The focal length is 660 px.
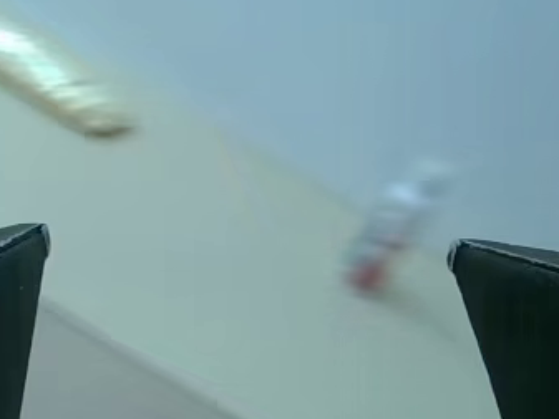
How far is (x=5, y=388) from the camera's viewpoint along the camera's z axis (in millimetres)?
77

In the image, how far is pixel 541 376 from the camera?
0.083m

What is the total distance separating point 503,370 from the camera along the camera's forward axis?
9.4cm

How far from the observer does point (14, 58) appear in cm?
60.2

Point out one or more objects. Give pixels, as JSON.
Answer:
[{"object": "bottle", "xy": [392, 224]}]
